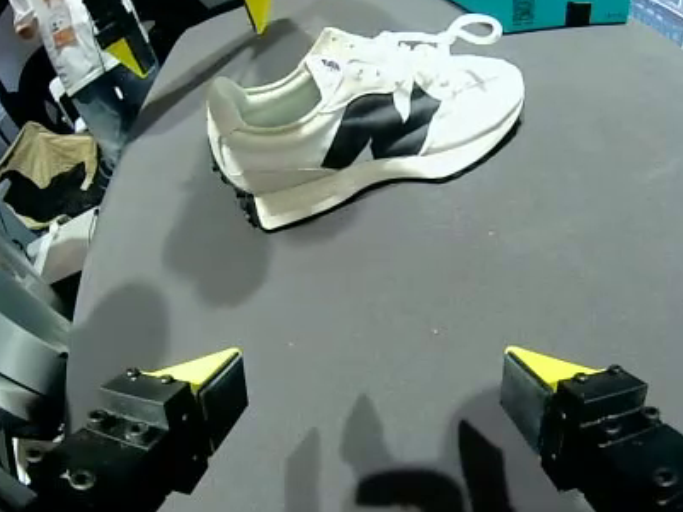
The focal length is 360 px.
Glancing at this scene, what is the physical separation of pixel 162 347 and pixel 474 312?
243mm

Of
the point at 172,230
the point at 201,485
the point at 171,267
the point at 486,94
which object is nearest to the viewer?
the point at 201,485

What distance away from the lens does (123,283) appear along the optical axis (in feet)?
1.052

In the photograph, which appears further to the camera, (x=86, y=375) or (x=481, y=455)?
(x=86, y=375)

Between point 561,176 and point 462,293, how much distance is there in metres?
0.146

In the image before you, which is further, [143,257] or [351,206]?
[143,257]

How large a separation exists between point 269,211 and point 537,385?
0.254 meters

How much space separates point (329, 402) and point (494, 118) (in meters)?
0.256

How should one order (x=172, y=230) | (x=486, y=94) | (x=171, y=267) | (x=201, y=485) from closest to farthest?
(x=201, y=485) → (x=486, y=94) → (x=171, y=267) → (x=172, y=230)

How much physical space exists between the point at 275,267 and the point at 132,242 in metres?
0.191

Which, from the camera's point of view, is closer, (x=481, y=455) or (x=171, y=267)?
(x=481, y=455)

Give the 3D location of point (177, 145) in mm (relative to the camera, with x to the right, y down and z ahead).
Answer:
(-224, -144, 438)

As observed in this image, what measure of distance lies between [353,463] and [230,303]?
0.153m

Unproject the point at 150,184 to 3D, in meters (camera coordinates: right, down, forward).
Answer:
(-0.242, -0.084, 0.404)

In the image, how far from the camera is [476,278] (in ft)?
0.786

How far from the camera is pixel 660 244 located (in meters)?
0.205

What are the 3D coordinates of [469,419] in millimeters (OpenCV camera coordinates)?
(73, 99, 190)

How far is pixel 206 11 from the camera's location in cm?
199.5

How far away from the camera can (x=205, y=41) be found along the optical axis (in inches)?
27.71

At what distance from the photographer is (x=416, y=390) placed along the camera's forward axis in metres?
0.209

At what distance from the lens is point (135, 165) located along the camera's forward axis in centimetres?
44.4

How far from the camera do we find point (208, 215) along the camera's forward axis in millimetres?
342

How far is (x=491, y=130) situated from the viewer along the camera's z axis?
0.904 feet
